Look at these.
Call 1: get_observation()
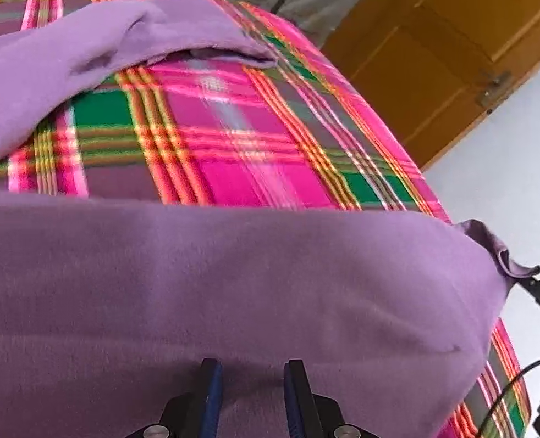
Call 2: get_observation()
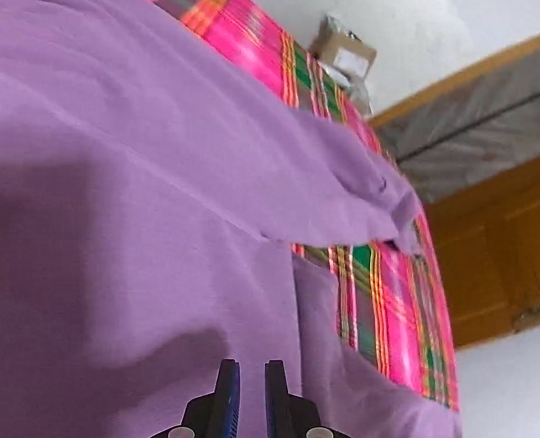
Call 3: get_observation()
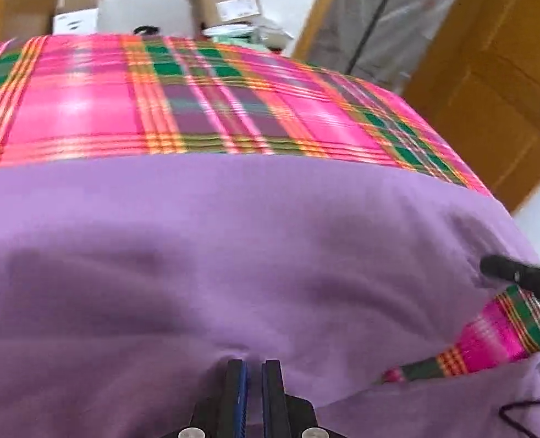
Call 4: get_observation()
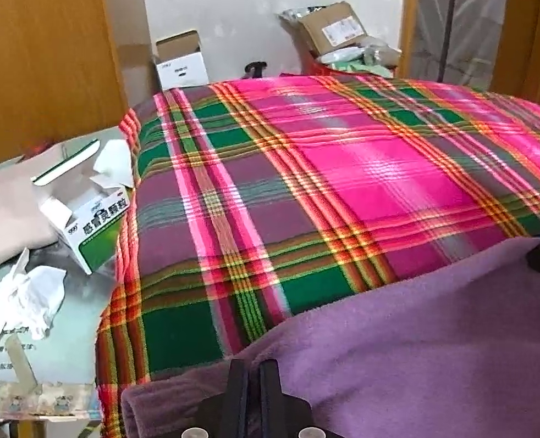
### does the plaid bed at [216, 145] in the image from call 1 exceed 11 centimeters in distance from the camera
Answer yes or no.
yes

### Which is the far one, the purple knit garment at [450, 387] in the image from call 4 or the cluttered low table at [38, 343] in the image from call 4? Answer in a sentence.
The farther one is the cluttered low table.

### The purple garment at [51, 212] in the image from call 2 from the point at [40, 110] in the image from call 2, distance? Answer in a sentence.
It's about 5 centimeters.

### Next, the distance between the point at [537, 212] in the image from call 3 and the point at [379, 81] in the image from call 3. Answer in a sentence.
It's about 114 centimeters.

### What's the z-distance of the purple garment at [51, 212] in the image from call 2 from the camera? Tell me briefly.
Estimated at 11 centimeters.

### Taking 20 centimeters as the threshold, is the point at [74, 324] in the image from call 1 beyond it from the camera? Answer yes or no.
no

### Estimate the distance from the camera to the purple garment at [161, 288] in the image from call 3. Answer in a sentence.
It's about 15 centimeters away.

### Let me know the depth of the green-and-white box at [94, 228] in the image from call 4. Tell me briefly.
About 34 centimeters.

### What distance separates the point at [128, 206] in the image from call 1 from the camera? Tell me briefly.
Somewhere near 15 centimeters.

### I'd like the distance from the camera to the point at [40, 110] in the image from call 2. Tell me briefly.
Estimated at 12 centimeters.

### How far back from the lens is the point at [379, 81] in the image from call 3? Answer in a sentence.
It's 184 centimeters away.

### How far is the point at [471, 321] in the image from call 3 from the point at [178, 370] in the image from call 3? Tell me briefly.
About 23 centimeters, straight-line.

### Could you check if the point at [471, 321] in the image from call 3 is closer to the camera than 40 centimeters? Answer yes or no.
yes

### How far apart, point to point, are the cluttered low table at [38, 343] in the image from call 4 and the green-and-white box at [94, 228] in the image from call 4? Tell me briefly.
About 14 centimeters, straight-line.

